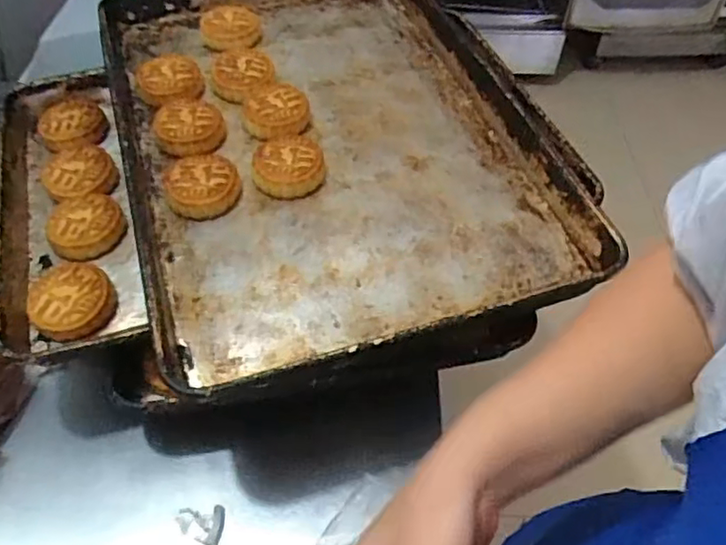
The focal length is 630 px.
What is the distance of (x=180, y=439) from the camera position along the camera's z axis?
0.618 m

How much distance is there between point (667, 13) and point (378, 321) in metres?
1.984

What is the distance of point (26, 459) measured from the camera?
616mm

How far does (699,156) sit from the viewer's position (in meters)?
2.494

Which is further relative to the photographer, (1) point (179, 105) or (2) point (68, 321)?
(1) point (179, 105)

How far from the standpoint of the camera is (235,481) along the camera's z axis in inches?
23.30

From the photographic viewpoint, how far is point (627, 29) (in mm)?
2081

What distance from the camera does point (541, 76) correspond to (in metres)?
2.263

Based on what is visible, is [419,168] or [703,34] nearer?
[419,168]

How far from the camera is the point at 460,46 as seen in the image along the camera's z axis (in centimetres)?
74.9

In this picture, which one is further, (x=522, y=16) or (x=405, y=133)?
(x=522, y=16)

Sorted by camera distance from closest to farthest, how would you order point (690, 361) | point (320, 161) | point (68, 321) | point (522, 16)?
point (690, 361) < point (68, 321) < point (320, 161) < point (522, 16)

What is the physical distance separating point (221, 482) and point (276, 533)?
7.0 cm

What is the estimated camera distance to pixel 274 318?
555 millimetres

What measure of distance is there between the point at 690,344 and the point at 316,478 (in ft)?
1.197

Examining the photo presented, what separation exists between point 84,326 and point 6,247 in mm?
125

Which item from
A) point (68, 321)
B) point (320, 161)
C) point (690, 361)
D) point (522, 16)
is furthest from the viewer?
point (522, 16)

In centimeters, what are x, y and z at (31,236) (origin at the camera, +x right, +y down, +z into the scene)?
(-35.6, -3.9, 66.8)

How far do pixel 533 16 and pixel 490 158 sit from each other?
5.285 feet

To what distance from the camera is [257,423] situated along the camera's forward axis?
62.2cm

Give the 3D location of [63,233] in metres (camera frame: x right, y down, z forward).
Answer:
(-0.308, -0.040, 0.640)

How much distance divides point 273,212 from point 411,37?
0.350 m

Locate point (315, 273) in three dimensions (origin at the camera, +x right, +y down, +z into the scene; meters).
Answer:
(-0.044, 0.001, 0.585)
